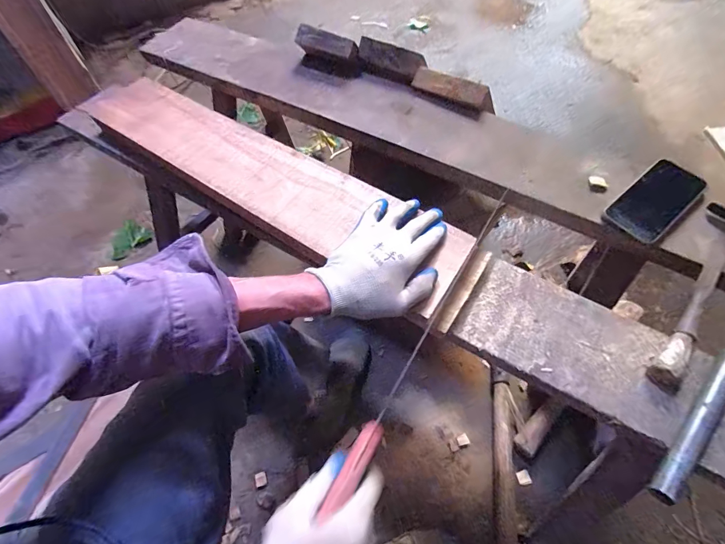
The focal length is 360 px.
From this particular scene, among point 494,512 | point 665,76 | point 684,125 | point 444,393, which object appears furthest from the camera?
point 665,76

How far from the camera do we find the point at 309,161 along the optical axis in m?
0.534

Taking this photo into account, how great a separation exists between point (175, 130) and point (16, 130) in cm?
117.5

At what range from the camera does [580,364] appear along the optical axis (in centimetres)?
41.4

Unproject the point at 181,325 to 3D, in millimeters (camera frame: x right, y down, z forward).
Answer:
(-155, 46, 310)

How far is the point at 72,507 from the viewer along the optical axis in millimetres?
357

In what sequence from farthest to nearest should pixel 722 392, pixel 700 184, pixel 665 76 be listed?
1. pixel 665 76
2. pixel 700 184
3. pixel 722 392

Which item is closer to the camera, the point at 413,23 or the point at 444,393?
the point at 444,393

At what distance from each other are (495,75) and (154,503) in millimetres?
1694

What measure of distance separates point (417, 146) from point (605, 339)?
39.0cm

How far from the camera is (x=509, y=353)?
42.1cm

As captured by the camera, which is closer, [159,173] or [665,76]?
[159,173]

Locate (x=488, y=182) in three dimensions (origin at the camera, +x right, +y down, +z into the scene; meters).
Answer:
(0.199, -0.143, 0.571)

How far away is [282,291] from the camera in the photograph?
0.364 metres

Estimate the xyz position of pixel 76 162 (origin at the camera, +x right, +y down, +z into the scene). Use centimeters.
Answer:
(-94.6, -36.3, 119.5)

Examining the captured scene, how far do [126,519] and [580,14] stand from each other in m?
2.430

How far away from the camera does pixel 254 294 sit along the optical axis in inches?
13.91

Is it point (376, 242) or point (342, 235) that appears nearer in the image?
point (376, 242)

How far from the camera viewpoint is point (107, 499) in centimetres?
37.2

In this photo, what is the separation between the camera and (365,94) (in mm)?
660

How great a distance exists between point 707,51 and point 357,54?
1.767 meters

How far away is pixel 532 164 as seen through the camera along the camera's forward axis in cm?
56.1

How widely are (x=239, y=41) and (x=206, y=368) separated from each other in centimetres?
73.7
